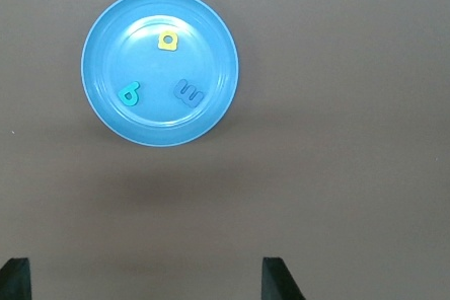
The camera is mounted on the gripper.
In the tool frame, what's the up-or-down component of the offset to the blue plate located at (159, 58) from the tool axis? Round it.
Answer: The blue plate located at (159, 58) is 11 centimeters up.
